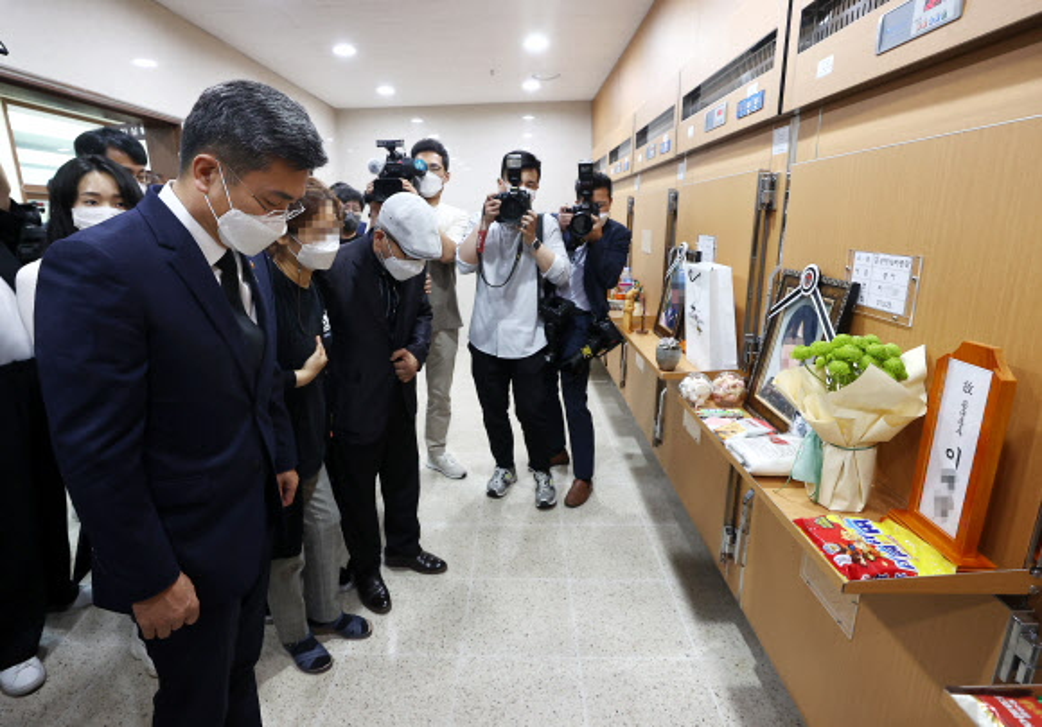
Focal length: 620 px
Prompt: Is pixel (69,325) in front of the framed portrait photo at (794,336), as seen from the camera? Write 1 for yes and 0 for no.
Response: 1

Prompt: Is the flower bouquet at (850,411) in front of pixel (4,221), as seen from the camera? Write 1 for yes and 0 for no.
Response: 1

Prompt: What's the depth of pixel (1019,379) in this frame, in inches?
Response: About 42.2 in.

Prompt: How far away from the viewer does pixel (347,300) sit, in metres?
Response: About 1.967 m.

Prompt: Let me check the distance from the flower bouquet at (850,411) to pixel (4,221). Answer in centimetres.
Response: About 253.6 cm.

